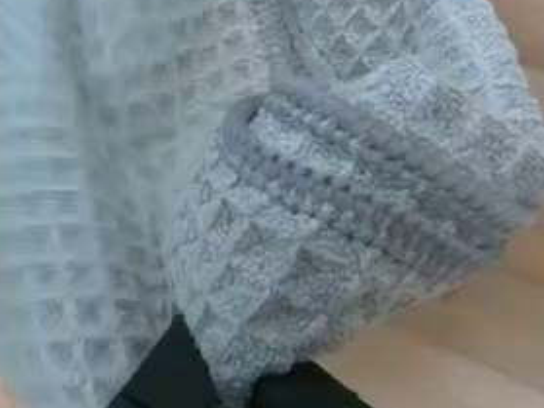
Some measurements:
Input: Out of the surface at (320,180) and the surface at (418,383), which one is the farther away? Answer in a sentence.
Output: Between the surface at (320,180) and the surface at (418,383), the object deeper in the scene is the surface at (418,383).
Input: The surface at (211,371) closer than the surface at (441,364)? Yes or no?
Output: Yes
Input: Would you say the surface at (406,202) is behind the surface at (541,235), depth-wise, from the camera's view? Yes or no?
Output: No
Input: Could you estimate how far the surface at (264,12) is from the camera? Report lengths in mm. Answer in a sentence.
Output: The camera sees the surface at (264,12) at a depth of 143 mm.
